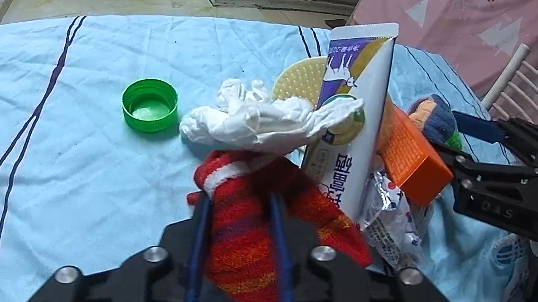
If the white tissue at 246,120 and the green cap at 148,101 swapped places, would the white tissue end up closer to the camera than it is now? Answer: No
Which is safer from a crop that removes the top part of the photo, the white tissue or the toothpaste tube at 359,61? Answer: The white tissue
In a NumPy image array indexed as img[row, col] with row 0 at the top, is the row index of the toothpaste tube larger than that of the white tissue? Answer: No
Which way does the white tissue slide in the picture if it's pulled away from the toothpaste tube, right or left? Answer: Left
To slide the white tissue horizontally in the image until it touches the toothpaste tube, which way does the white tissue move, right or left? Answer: Right
